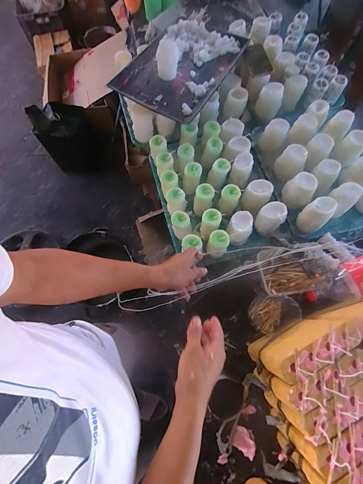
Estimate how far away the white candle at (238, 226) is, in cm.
71.5
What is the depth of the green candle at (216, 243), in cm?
70.1
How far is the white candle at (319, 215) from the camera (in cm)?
71.6
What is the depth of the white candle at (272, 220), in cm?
72.5
